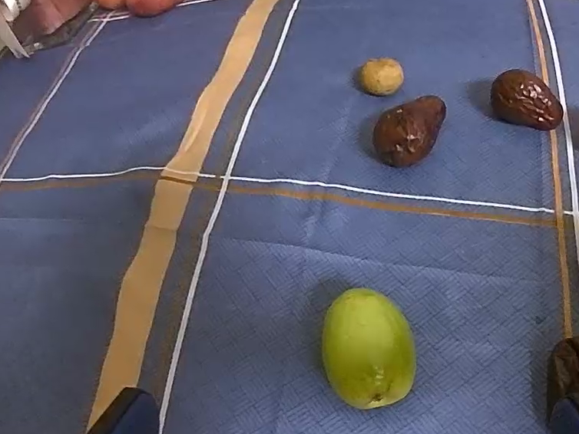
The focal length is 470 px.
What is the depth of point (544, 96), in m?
0.239
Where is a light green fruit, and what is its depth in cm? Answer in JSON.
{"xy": [367, 358], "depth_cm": 17.6}
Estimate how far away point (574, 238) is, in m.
0.220
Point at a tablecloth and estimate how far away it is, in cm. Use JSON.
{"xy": [35, 212], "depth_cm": 28.7}
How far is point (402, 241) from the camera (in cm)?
23.3
